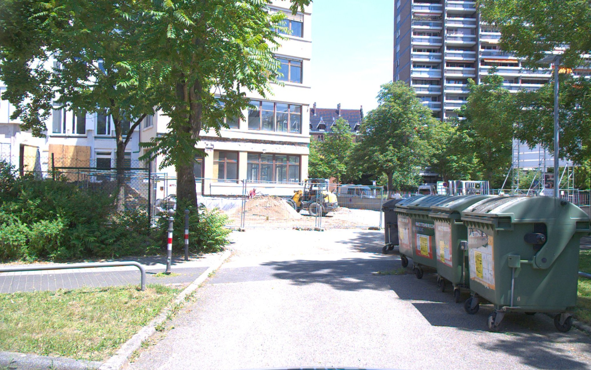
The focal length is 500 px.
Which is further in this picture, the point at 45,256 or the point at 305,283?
the point at 45,256

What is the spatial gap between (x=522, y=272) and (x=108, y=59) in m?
8.98

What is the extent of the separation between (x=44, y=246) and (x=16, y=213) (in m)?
0.92

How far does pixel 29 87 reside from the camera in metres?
11.1

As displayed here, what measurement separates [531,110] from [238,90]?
35.0 feet

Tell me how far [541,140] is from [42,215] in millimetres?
14912

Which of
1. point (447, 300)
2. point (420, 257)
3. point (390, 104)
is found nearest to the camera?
point (447, 300)

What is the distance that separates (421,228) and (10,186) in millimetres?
8715

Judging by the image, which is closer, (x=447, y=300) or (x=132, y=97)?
(x=447, y=300)

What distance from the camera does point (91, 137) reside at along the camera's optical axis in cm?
4273

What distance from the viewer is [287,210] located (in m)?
31.2

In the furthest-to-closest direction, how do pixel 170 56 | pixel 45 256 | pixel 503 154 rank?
pixel 503 154, pixel 45 256, pixel 170 56

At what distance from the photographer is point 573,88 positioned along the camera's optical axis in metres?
16.0

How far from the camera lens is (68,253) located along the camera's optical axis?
397 inches

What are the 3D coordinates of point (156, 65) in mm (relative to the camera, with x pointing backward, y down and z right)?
(-9315, -2074, -2700)

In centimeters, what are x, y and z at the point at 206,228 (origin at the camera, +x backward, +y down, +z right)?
(-1202, 107, -227)

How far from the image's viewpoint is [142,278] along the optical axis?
8304 mm

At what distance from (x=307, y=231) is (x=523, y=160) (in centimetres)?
2083

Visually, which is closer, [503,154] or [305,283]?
[305,283]

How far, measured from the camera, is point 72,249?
1024 cm

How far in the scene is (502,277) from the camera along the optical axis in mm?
5473

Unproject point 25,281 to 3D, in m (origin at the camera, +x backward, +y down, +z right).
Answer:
(-7.85, 1.50, -4.34)

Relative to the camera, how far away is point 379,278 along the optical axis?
897 centimetres
